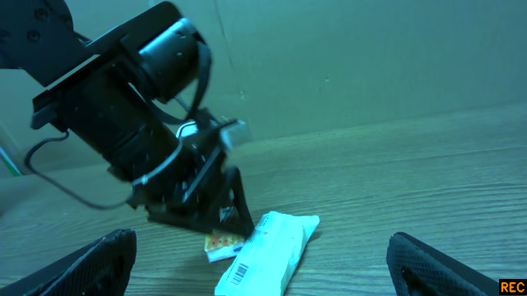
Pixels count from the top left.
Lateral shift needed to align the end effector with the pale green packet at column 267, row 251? Best guess: 0.7 centimetres to the right.
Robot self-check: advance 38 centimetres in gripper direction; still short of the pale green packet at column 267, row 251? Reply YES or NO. NO
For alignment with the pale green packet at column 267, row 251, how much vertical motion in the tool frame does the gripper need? 16.4 centimetres down relative to the gripper axis.
